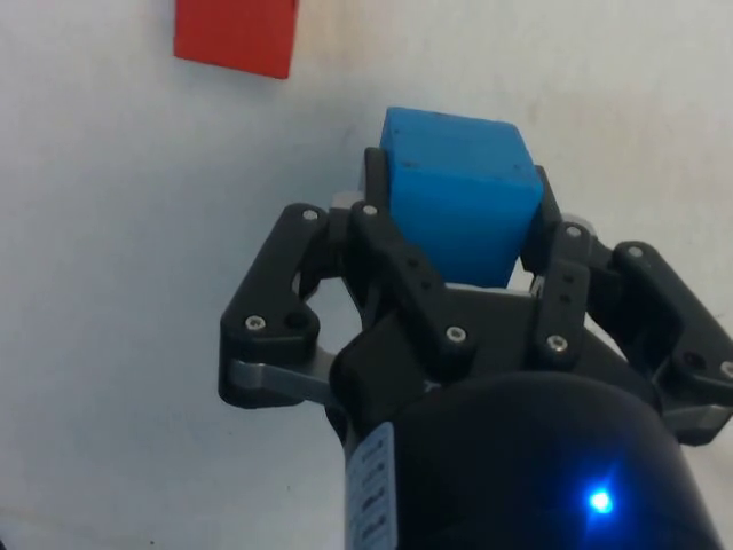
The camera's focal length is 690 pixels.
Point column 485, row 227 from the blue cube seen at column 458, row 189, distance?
About 16 mm
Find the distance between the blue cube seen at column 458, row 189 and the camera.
About 207 mm
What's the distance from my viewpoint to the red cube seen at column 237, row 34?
About 292 mm
